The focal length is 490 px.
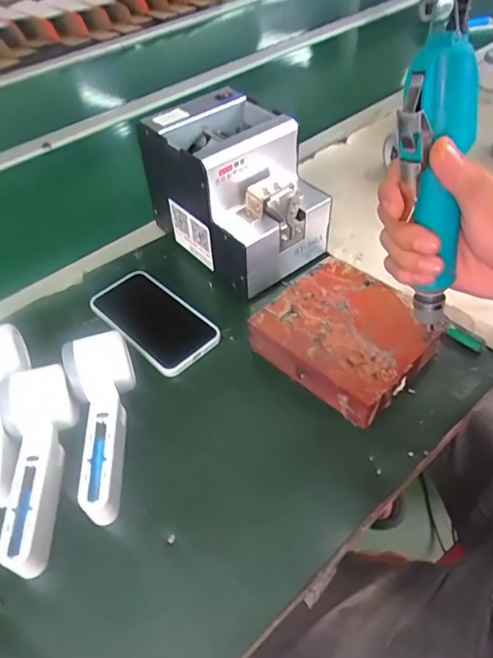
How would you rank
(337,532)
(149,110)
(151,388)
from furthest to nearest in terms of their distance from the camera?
(149,110), (151,388), (337,532)

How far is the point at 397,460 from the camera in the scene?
40.4 cm

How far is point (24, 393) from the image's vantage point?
41.8cm

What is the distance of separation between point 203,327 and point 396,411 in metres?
0.205

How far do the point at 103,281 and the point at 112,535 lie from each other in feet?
0.920

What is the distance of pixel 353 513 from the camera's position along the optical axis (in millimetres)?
374

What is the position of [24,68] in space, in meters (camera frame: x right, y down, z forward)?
(-0.462, -0.542, 1.024)

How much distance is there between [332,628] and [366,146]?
2.071ft

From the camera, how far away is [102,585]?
1.161ft

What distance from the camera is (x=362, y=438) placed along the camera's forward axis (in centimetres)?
41.9

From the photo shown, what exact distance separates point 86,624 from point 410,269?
33.2 centimetres

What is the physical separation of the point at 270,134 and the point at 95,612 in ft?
1.457

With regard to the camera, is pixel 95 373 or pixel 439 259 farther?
pixel 95 373

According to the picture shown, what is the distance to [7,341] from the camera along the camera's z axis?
459 millimetres

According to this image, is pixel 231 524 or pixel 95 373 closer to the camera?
pixel 231 524

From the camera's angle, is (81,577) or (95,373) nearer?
(81,577)

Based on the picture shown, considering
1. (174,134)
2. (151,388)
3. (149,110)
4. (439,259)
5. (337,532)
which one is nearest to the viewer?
(439,259)

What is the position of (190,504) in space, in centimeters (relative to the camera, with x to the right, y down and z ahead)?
(-4.4, 13.7, 38.7)

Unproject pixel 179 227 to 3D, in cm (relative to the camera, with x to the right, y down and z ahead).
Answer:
(-7.7, -11.7, 56.7)

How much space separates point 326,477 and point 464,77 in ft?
0.969

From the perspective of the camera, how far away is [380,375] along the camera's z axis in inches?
16.38

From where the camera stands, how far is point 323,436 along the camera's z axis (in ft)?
1.377

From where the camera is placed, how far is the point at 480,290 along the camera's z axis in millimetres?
380
